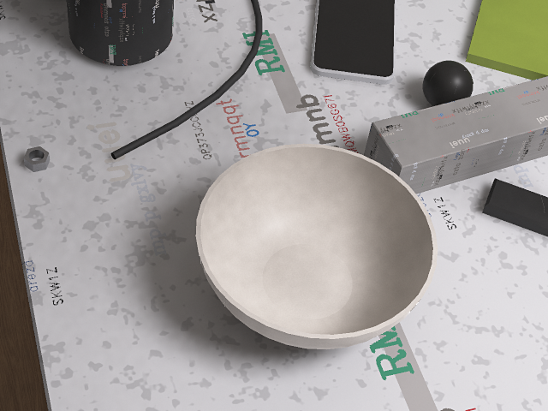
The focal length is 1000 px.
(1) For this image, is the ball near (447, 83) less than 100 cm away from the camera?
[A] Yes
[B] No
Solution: [A] Yes
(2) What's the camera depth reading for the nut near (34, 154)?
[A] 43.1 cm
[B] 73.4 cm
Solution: [B] 73.4 cm
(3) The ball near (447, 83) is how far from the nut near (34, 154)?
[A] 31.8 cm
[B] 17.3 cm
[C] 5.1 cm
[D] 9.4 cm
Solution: [A] 31.8 cm
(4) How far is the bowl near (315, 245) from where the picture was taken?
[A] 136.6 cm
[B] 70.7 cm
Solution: [B] 70.7 cm
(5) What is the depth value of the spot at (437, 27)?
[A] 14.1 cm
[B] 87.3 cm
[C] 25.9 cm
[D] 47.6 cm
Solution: [B] 87.3 cm
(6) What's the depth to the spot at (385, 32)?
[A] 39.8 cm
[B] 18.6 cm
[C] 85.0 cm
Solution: [C] 85.0 cm
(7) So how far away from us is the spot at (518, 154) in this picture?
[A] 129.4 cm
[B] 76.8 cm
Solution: [B] 76.8 cm
